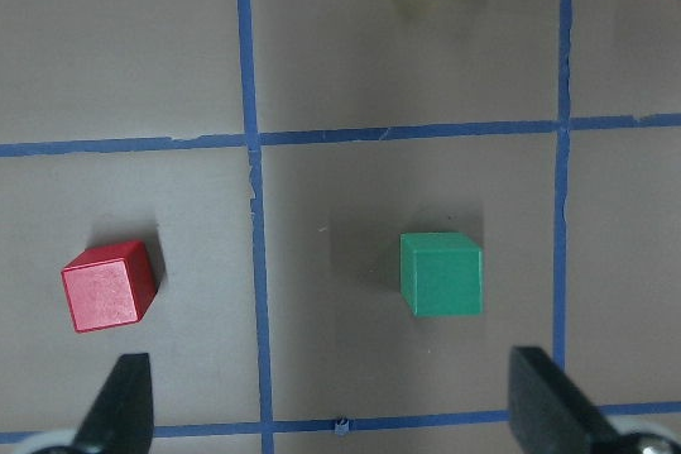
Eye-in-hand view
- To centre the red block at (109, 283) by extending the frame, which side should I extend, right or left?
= left
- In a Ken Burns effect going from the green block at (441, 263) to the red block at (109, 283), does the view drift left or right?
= left
